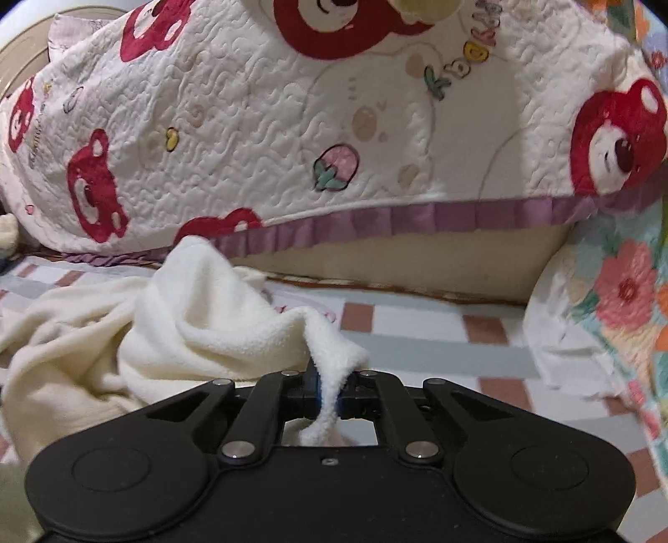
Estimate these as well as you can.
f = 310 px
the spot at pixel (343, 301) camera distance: 47.6 centimetres
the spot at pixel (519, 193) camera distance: 36.4 centimetres
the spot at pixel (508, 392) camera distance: 32.2 centimetres
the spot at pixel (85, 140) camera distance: 45.3 centimetres
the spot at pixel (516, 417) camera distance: 6.3 centimetres
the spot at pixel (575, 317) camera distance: 39.9 centimetres
